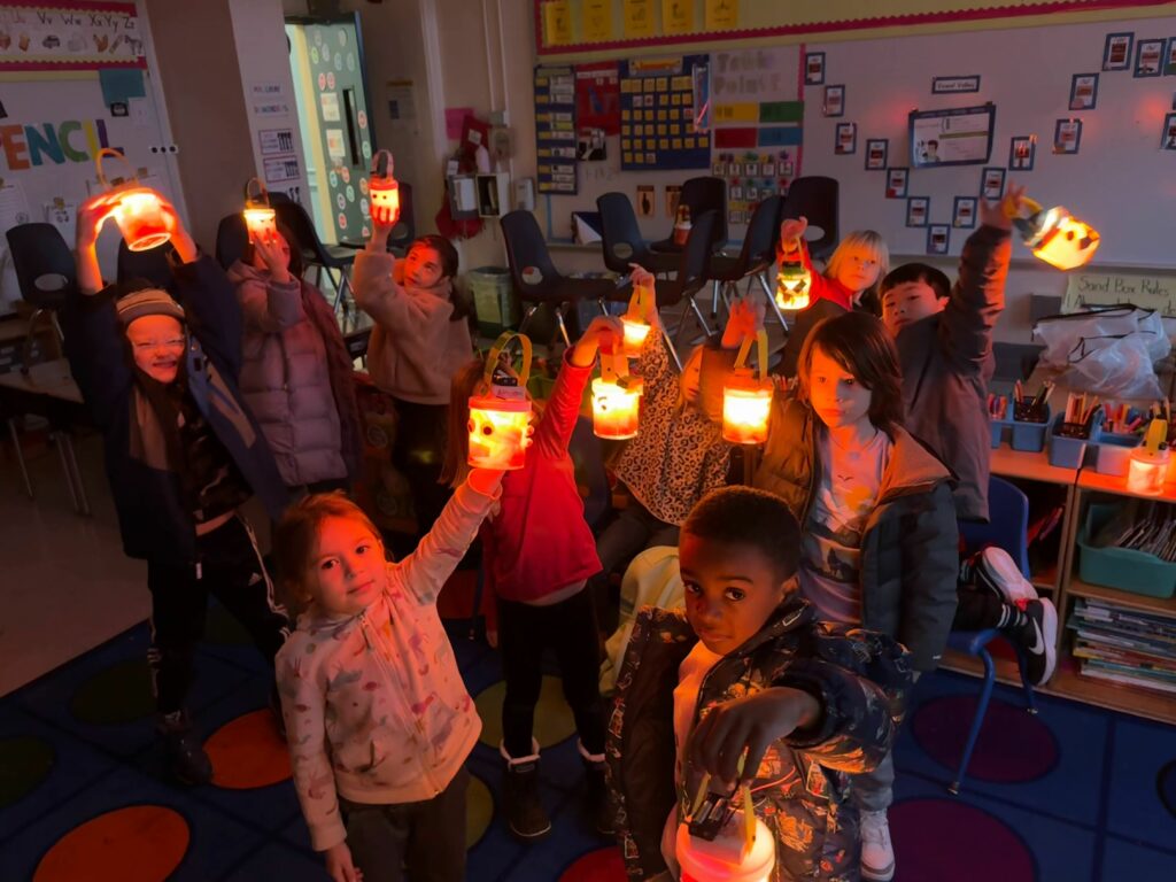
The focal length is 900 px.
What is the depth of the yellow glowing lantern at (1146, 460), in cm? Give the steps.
Edges: (1157, 417), (1145, 495)
Real span ≈ 24.2 cm
Span in the image = √((1157 − 1145)² + (495 − 417)²) = 79 px
Distance from the camera = focal length × real span / span in the image = 900 × 24.2 / 79 = 275.7 cm
